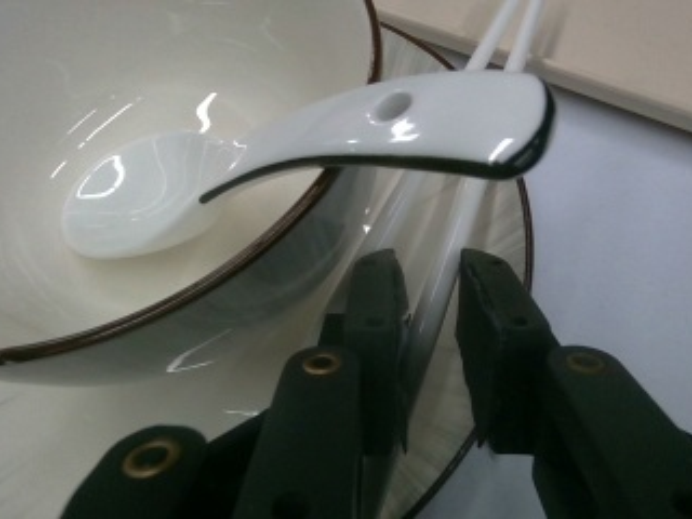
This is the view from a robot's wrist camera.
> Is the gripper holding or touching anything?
A white stick runs between its jaws, but it isn't clear whether they are gripping it.
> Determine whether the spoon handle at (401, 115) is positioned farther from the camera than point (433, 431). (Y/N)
N
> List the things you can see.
Bowl, spoon, plate, two white sticks, gripper, pale board-like object
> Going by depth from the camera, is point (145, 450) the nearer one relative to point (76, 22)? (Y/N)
Y
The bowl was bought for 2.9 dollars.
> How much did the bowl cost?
2.9 dollars
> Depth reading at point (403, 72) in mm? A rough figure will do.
153 mm
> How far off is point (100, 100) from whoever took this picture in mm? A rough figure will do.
138 mm
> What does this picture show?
A dark robot gripper is near a white bowl with a brown rim and a white spoon in it, with a plate and white chopstick-like sticks beside and beneath it.
